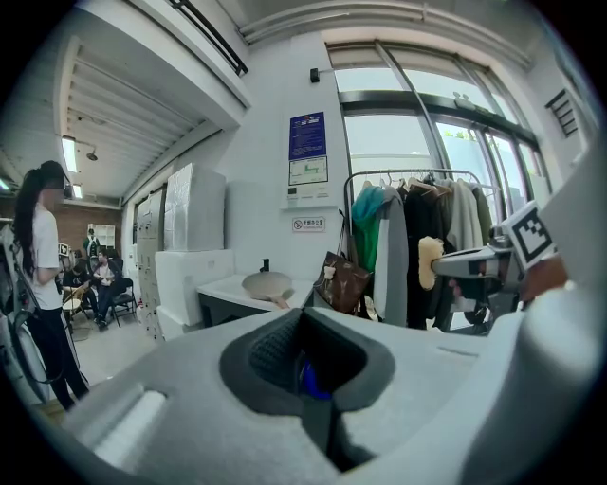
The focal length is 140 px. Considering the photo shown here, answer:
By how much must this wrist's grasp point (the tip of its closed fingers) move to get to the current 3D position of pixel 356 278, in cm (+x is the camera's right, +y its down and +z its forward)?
(27.9, 15.2, 61.8)

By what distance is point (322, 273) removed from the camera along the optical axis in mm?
960

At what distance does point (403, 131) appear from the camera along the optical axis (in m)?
1.102

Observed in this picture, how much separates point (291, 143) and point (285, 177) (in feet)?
1.029

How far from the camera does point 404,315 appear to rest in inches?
20.43

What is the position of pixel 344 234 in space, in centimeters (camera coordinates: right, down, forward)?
(27.7, -3.5, 91.9)

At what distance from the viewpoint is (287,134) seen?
106.3 cm

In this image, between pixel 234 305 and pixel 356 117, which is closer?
pixel 234 305

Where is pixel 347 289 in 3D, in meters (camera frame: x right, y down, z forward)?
(0.247, 0.273, 0.744)

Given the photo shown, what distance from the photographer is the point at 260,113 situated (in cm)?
118.9

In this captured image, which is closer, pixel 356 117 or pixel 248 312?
pixel 248 312

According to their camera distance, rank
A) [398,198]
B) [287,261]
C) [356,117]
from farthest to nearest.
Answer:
[356,117] > [287,261] > [398,198]

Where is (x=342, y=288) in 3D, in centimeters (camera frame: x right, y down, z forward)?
(22.7, 27.5, 76.8)

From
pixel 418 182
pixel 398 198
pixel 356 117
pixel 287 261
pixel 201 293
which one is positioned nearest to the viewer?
pixel 398 198

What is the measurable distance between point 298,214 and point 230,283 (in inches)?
28.68

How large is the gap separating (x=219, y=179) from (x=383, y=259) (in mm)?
1398

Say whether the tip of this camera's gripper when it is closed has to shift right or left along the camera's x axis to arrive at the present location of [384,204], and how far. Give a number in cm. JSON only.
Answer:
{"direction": "right", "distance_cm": 40.5}

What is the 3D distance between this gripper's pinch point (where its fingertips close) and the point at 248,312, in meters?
0.737

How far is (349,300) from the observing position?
720 mm

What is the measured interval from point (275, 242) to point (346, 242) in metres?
0.545

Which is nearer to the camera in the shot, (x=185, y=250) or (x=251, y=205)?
(x=185, y=250)

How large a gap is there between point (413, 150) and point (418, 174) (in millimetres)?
667

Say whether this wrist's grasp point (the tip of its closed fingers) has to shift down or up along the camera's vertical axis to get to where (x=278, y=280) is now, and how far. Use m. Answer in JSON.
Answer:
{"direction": "down", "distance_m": 0.230}

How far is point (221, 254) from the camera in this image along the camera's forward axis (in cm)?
109.5

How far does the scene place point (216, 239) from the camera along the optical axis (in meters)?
1.126

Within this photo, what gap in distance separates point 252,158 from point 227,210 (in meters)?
0.551

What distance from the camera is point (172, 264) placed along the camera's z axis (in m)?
0.800
